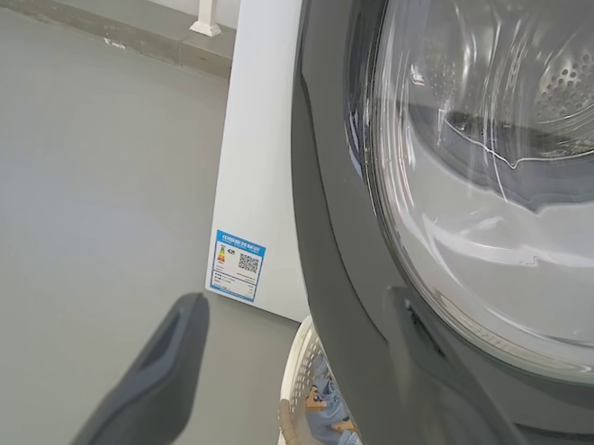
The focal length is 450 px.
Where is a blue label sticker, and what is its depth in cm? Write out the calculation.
Pixel: (239, 254)
Edge pixels: (213, 261), (259, 271)
Apparent size = √((259 - 213)² + (271 - 261)²) = 47 px
Physical size ≈ 6.1 cm
Distance from the camera = focal length × physical size / apparent size = 450 × 6.1 / 47 = 58.4 cm
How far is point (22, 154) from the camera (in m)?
0.758
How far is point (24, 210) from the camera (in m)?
0.664
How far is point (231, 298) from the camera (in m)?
0.606
